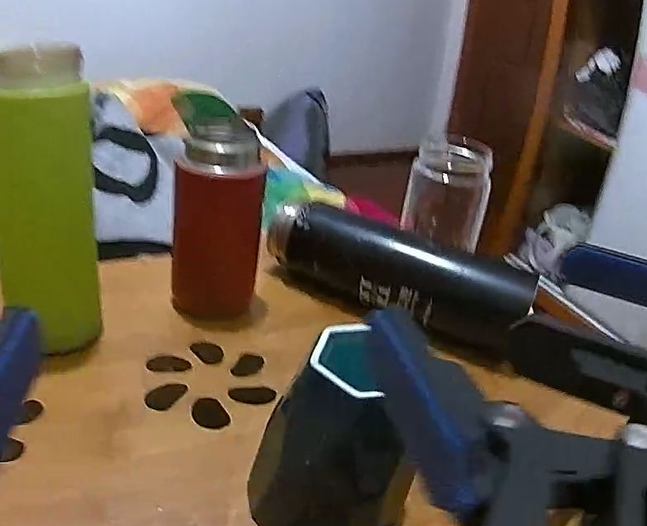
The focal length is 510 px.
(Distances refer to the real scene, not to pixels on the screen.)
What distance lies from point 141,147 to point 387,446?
0.575 meters

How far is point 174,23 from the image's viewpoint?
1.672 m

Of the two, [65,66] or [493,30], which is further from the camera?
[493,30]

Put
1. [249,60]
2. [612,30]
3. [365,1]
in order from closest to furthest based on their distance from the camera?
[612,30], [249,60], [365,1]

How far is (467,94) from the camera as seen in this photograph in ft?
8.277

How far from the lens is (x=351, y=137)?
96.20 inches

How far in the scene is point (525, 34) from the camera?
2120mm

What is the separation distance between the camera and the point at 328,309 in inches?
15.18

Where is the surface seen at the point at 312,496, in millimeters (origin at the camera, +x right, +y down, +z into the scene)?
(0, 93, 188)

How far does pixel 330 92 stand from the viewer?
2.234m

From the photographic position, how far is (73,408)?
248 millimetres

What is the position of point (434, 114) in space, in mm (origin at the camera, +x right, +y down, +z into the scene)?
(644, -803, 2715)

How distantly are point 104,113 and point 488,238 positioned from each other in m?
2.020

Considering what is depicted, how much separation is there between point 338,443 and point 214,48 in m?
1.914

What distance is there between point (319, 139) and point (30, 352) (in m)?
1.959

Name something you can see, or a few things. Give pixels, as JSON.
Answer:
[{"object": "clear jar", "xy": [446, 196]}]

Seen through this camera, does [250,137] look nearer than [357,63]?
Yes

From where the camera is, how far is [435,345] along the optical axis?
364 millimetres
